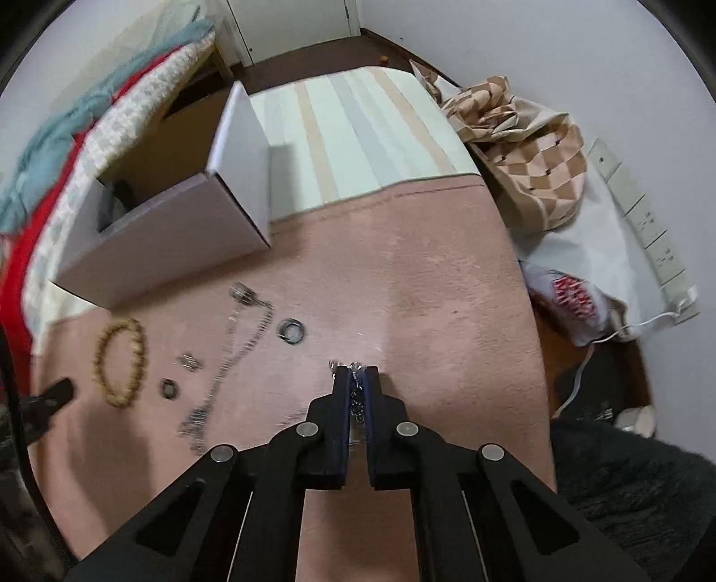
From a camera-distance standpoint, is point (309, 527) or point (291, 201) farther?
point (291, 201)

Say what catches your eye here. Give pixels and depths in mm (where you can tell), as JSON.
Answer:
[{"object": "checked cloth bag", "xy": [528, 148], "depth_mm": 444}, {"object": "pink cloth", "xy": [425, 313], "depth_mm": 140}, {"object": "dark ring", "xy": [292, 331]}, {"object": "open white cardboard box", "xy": [178, 215], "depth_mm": 115}, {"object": "white bag", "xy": [568, 295], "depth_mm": 396}, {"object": "wooden bead bracelet", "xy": [120, 358]}]

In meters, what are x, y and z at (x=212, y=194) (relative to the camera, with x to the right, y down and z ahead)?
(-0.068, -0.052, 0.111)

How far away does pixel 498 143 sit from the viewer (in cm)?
49.4

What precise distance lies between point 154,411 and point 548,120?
0.746 metres

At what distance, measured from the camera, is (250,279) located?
0.161 metres

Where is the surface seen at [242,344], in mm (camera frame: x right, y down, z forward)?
(-65, 23, 147)

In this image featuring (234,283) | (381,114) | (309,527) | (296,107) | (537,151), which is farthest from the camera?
(537,151)

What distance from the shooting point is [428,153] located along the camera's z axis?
179mm

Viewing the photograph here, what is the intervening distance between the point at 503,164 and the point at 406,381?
0.580 m

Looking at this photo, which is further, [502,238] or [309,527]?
[502,238]

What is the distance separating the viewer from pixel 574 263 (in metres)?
0.400

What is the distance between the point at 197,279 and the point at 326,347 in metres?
0.105

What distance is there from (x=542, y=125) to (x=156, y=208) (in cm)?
65.5

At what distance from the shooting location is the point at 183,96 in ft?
3.427

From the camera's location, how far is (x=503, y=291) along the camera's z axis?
0.138 m

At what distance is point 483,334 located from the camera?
0.433 feet

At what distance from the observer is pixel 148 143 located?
0.511 feet
